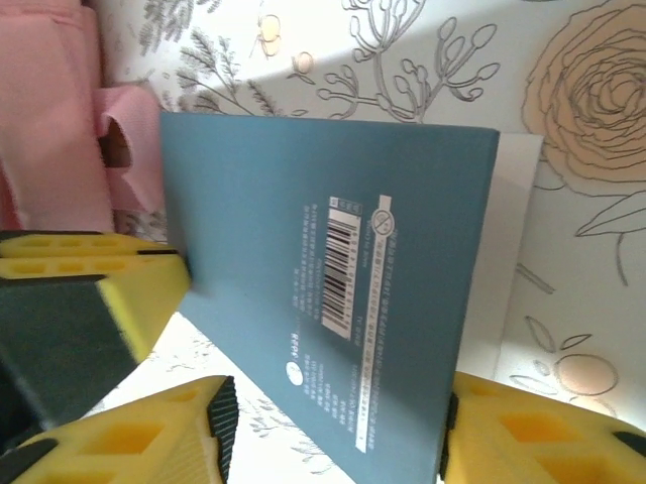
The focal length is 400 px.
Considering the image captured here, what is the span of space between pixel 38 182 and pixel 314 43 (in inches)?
5.94

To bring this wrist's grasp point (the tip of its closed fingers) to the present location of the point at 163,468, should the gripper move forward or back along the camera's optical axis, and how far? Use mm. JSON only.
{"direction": "back", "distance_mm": 38}

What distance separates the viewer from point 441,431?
0.079 metres

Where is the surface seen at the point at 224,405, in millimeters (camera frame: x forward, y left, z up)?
(84, 22, -35)

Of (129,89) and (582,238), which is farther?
(129,89)

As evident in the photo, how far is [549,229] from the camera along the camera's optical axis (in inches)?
3.71

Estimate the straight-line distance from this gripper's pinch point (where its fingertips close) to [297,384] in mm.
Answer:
24

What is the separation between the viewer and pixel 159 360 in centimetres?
24.0

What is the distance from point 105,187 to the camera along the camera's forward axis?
0.209 metres

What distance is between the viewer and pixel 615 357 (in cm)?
9.1

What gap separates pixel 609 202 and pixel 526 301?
0.100ft

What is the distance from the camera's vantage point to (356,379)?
94mm

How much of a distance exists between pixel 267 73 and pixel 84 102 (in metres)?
0.117

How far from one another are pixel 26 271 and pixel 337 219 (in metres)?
0.109

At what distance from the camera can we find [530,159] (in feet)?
0.308

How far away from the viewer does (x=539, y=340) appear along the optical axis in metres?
0.101

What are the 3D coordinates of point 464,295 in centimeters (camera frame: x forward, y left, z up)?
(6.9, -2.4, -1.0)

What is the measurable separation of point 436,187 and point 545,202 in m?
0.041

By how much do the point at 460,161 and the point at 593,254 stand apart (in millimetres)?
49

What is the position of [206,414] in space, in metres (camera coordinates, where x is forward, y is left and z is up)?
(0.073, 0.022, -0.032)

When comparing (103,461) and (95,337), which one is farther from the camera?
(95,337)

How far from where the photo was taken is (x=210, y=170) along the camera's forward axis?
13.3 cm

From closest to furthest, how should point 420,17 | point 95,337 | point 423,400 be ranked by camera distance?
point 423,400 < point 420,17 < point 95,337

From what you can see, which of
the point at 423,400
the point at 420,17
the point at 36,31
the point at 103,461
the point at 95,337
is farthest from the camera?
the point at 36,31

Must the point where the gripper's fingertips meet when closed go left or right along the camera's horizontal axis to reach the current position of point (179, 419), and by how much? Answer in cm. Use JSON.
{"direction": "left", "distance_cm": 2.7}

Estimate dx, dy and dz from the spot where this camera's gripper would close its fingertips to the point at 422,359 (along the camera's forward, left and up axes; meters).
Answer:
(-0.015, -0.018, 0.012)

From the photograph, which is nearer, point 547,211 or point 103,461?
point 103,461
